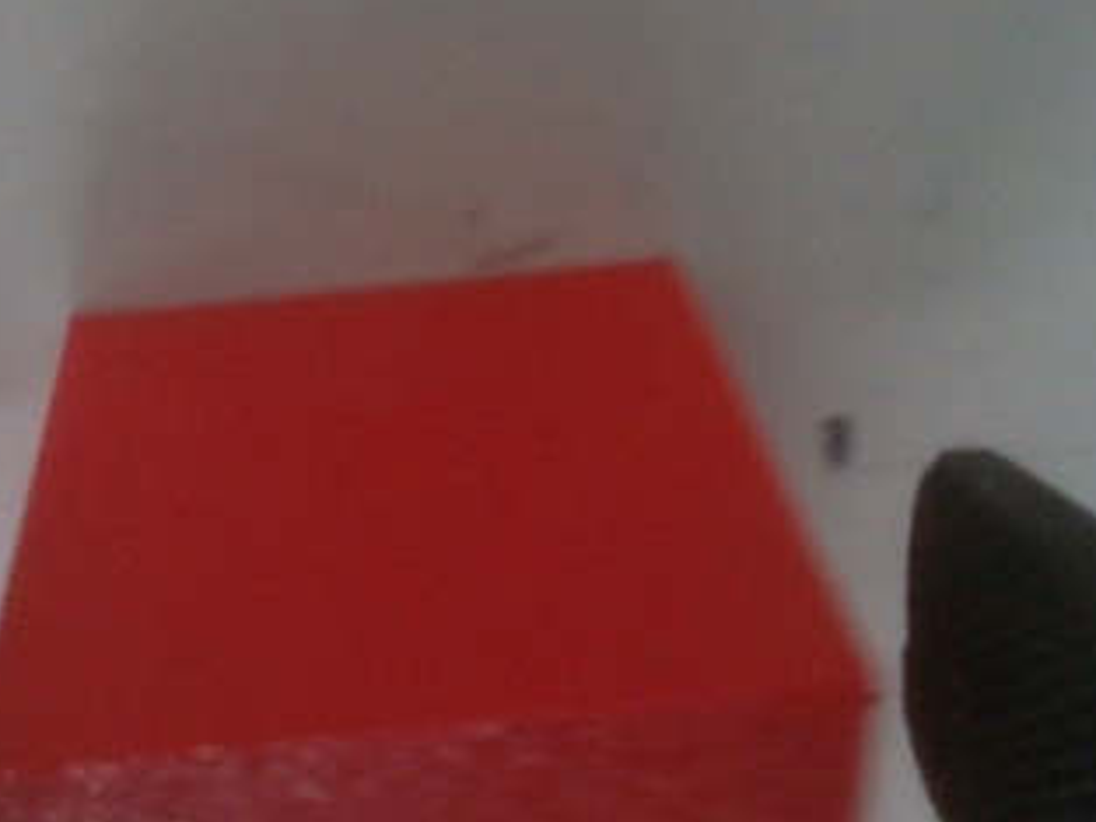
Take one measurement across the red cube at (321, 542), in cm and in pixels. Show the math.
True size ≈ 5.2 cm
Opposite edges: (19, 542), (807, 542)
Size in pixels = 807 - 19 = 788 px
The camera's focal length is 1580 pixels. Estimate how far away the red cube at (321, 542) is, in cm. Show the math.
Depth = focal length · true size / size in pixels = 1580 · 5.2 / 788 = 10.4 cm
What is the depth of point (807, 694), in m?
0.10
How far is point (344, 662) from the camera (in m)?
0.10
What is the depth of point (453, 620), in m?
0.10
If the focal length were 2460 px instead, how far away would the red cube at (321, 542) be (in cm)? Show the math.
Depth = focal length · true size / size in pixels = 2460 · 5.2 / 788 = 16.2 cm
